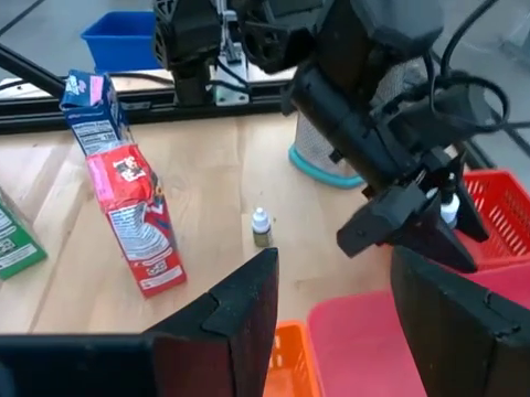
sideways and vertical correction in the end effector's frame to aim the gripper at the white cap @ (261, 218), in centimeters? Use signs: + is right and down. [-4.9, 8.6]
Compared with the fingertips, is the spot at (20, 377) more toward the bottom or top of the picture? bottom
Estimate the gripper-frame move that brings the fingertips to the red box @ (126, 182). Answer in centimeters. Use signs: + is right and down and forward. [-14.3, 2.8, 16.3]
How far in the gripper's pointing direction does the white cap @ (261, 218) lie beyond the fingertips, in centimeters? 22.8
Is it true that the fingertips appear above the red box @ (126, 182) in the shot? no
